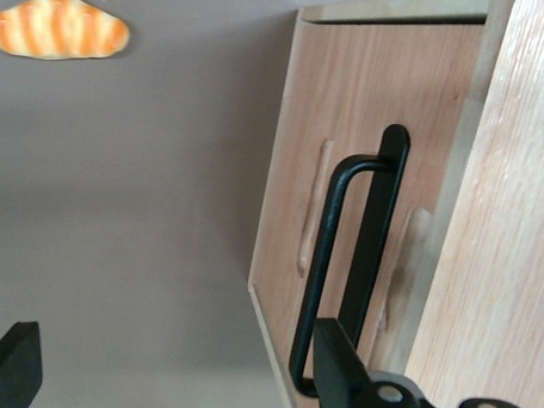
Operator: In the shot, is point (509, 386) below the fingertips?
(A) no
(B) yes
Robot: B
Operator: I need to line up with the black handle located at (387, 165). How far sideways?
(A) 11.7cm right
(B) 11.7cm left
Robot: A
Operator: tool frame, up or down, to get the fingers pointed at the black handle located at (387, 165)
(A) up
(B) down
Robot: A
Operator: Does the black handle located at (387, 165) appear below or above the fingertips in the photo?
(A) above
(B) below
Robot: A
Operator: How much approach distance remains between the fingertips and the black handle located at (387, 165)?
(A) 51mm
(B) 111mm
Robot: B
